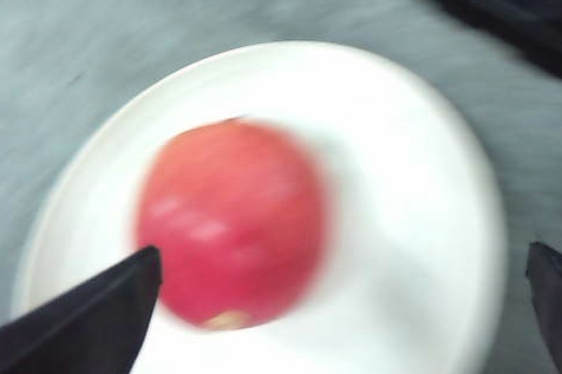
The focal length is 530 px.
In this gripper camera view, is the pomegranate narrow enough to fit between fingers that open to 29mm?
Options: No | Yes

No

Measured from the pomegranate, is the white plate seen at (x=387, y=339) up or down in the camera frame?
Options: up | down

down

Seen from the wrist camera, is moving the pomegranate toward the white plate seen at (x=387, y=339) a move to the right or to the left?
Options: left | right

right

